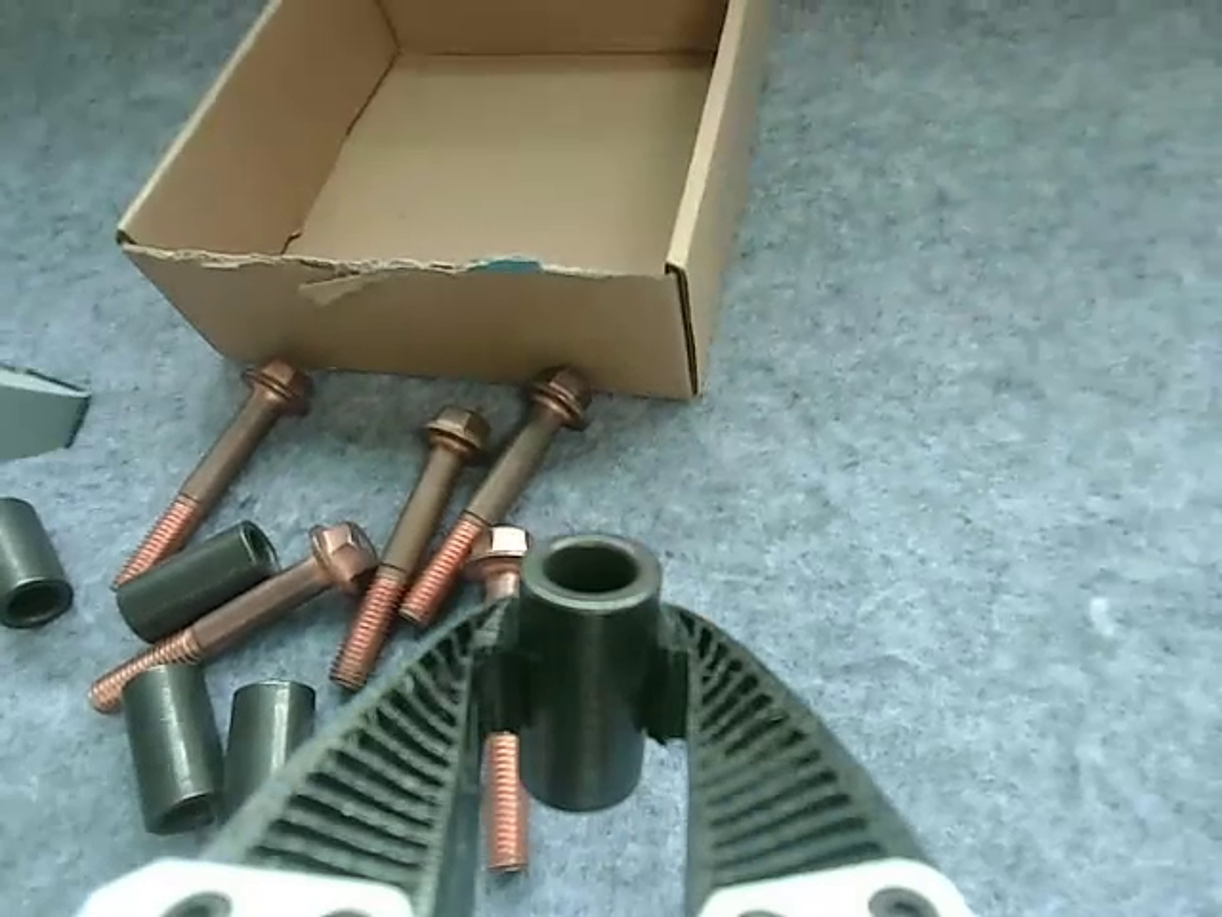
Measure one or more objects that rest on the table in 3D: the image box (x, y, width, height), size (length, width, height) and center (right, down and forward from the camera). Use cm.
- copper bolt: [90, 523, 286, 190]; [7.5, 1.5, 1.7]; [-9.1, 4.1, 21.2] cm
- copper bolt: [330, 407, 159, 285]; [7.2, 1.4, 1.6]; [-5.0, 2.1, 21.6] cm
- copper bolt: [399, 367, 191, 262]; [7.4, 1.5, 1.6]; [-2.9, 0.9, 21.9] cm

